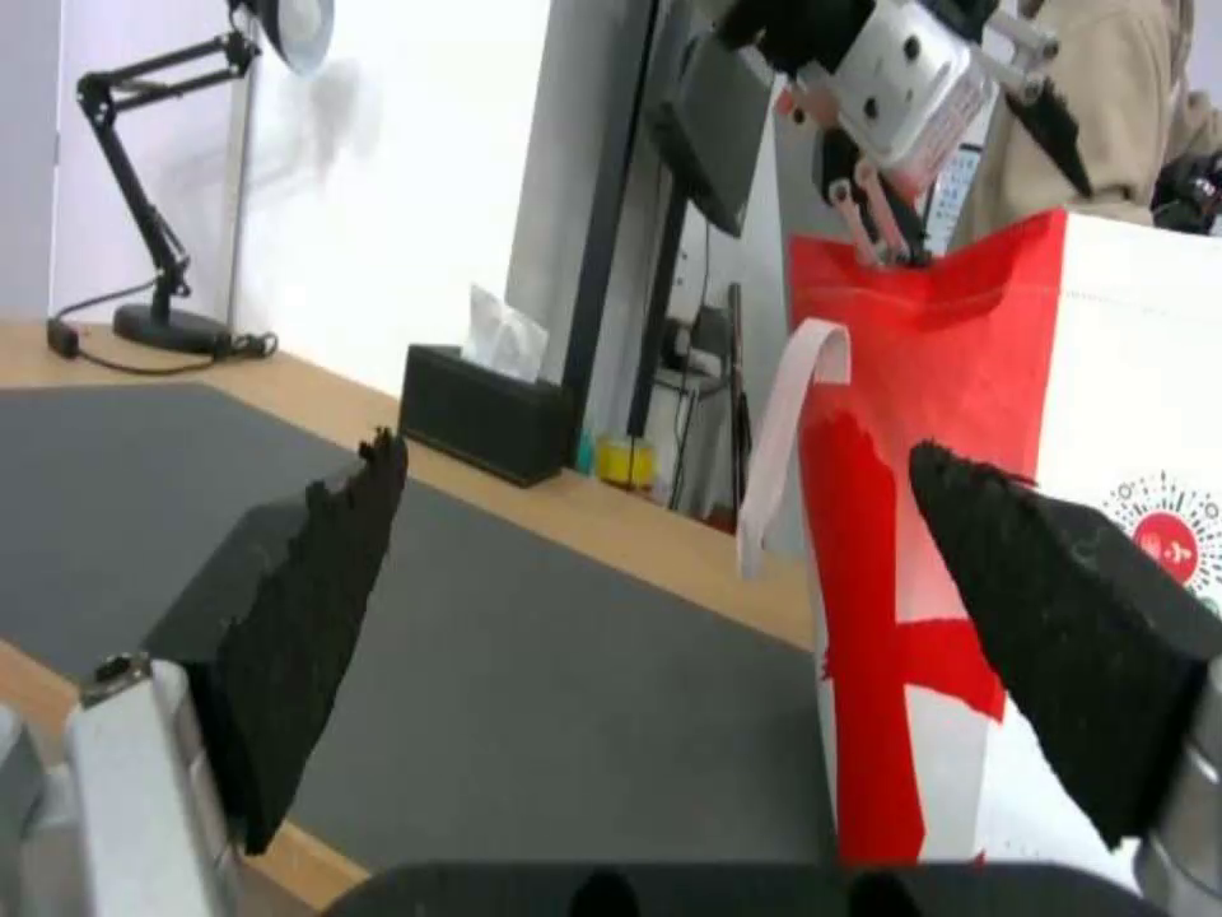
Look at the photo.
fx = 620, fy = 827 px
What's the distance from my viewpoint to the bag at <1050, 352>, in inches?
9 inches
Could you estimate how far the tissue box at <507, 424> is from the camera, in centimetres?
87 centimetres
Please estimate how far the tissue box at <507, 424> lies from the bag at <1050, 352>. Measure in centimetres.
71 centimetres
